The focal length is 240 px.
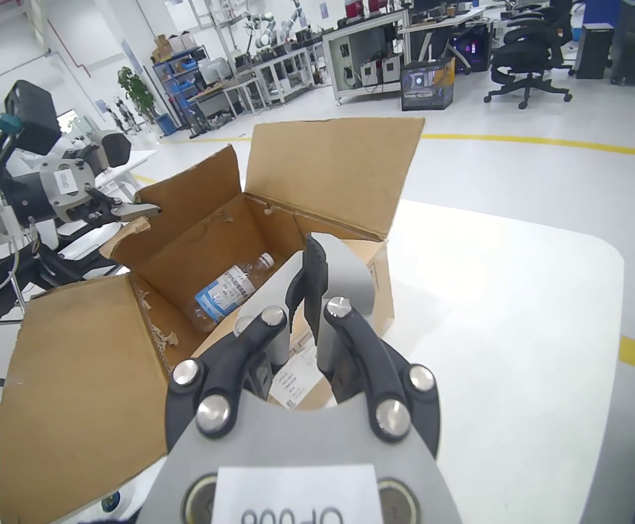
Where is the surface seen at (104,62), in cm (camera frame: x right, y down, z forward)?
(-498.1, -471.3, 540.9)

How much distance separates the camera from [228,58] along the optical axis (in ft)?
16.411

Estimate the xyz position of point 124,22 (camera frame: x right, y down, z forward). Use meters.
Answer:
(-4.078, -5.197, 4.810)

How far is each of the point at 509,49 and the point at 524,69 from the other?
0.729ft

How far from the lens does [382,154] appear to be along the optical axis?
25.0 cm

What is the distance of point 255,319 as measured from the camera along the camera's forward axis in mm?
87

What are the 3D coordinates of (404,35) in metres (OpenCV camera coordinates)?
(1.073, -2.399, 2.449)

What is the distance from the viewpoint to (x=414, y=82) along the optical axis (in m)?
2.431

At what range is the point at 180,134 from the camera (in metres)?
5.813

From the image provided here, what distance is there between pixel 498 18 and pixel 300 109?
9.995ft

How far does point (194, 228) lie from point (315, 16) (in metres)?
6.859

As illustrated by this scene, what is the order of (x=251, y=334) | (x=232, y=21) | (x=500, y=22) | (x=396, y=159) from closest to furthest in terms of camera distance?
(x=251, y=334) → (x=396, y=159) → (x=500, y=22) → (x=232, y=21)

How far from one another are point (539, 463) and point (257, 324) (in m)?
0.321

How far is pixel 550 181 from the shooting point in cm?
126.0

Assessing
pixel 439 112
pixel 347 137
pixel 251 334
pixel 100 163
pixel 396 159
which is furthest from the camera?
pixel 439 112

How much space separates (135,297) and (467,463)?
1.393ft

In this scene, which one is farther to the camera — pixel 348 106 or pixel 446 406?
pixel 348 106

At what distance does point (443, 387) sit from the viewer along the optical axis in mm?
273

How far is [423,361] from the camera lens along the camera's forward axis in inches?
11.80

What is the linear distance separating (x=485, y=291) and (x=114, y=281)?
53.2 cm

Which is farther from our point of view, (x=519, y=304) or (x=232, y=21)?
(x=232, y=21)

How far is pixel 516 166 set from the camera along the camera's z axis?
4.712ft

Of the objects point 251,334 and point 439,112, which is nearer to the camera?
point 251,334
